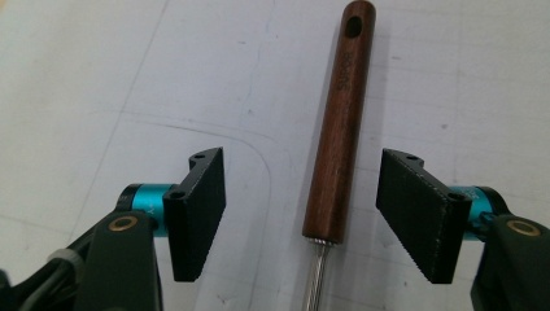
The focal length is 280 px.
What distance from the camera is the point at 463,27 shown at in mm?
152

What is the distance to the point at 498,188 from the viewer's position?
0.126 m

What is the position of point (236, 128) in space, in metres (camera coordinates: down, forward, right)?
(-0.014, 0.152, -0.021)

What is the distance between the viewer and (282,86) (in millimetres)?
156

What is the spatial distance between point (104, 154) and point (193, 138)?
0.175ft

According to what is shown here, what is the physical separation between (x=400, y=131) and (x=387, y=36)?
0.186ft

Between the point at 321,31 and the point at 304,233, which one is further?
the point at 321,31

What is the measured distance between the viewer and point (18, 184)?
0.526 ft

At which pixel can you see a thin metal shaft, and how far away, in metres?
(318, 277), 0.124 metres

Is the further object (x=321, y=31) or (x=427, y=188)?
(x=321, y=31)

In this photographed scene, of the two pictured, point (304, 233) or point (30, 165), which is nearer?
point (304, 233)

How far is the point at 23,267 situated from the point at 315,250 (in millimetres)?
151

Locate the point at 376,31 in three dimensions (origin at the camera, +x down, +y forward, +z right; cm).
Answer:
(-7.0, 15.8, 5.7)

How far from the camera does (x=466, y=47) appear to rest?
0.148 m

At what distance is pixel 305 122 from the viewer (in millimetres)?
148

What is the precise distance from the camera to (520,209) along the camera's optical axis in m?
0.123

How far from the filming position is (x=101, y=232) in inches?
2.41
